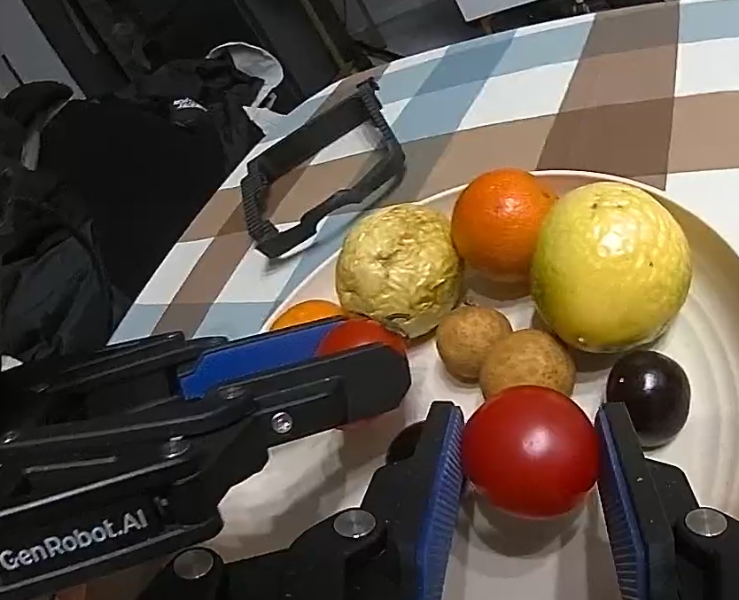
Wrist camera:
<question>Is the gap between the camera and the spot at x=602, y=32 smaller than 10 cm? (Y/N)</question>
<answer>N</answer>
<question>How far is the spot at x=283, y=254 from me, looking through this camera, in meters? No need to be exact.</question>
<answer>approx. 0.33 m</answer>
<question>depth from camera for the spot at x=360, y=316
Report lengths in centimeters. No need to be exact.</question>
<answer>approx. 20 cm</answer>
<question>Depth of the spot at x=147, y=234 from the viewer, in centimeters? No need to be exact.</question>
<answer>approx. 69 cm</answer>
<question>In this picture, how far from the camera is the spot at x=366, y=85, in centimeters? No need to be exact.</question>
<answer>approx. 36 cm</answer>
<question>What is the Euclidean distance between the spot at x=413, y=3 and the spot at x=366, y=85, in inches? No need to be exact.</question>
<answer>approx. 81 in</answer>
